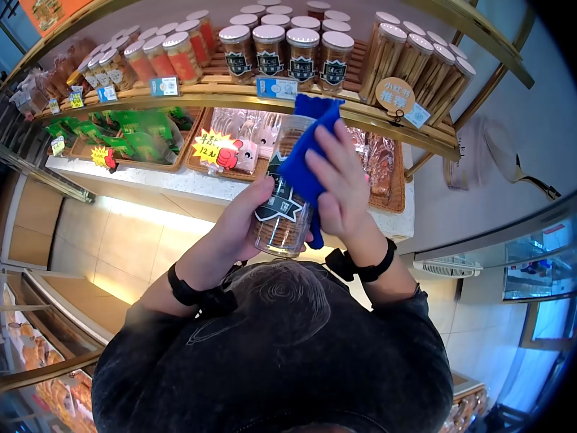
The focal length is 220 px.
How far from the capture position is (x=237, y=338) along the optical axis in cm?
22.4

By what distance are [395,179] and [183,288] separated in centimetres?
77.3

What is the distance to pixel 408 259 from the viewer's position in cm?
106.8

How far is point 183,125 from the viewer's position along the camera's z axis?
2.619ft

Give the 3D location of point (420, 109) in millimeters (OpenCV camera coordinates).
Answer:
(300, -228, 385)

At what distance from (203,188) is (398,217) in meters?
0.75

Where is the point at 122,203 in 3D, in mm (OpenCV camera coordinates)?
(-1592, -118, 1711)

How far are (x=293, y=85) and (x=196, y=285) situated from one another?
1.389 feet

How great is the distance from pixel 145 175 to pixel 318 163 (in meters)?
0.91

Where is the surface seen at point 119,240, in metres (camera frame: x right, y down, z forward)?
(-1.358, 0.203, 1.410)

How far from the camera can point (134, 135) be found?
0.63m

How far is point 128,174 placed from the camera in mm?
791

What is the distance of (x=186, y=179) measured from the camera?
0.80 metres

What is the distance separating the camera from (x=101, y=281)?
4.485 ft

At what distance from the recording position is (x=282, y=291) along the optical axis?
34.1 cm

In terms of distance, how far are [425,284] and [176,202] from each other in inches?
59.40

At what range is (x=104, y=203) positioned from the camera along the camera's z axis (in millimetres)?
1553

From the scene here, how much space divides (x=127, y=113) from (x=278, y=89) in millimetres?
659
